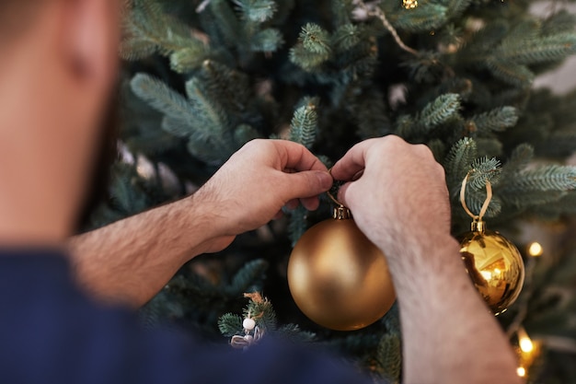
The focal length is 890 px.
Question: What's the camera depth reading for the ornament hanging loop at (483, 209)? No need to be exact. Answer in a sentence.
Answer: Looking through the camera, the ornament hanging loop at (483, 209) is about 33 inches away.

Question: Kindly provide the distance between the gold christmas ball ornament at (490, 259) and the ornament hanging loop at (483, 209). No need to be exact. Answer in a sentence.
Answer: A straight line from the gold christmas ball ornament at (490, 259) to the ornament hanging loop at (483, 209) would be 2 inches long.

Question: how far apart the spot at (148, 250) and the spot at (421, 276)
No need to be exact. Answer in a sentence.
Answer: The real-world distance between the spot at (148, 250) and the spot at (421, 276) is approximately 11 inches.

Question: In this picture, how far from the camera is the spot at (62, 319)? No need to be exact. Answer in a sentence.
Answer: The z-distance from the camera to the spot at (62, 319) is 22 inches.

